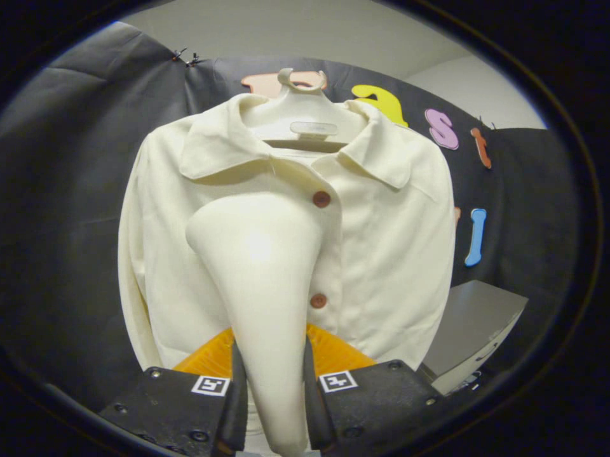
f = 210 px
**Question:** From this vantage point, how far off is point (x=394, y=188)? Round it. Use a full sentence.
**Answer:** The range from the camera to point (x=394, y=188) is 19 cm.

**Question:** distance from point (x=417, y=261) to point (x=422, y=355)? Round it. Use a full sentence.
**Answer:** The 3D distance between point (x=417, y=261) and point (x=422, y=355) comes to 17 cm.

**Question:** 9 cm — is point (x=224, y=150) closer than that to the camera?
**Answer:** nope

